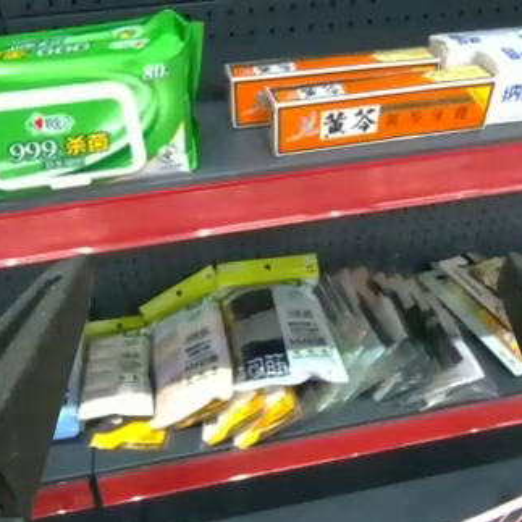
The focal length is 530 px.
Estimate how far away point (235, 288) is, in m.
0.753
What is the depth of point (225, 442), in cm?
67.5
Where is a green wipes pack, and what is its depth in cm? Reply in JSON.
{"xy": [54, 107], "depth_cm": 32.7}
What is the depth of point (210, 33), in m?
0.587
